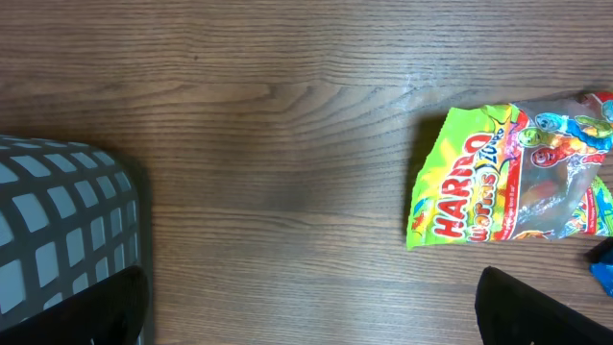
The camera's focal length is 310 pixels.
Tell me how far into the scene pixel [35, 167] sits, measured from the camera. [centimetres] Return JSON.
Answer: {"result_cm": 19.1}
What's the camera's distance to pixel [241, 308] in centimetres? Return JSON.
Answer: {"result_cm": 34.0}
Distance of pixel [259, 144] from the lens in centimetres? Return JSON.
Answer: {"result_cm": 30.1}
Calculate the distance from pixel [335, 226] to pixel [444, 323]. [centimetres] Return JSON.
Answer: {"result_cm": 15.5}
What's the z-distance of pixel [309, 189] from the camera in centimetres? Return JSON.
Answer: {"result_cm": 30.6}
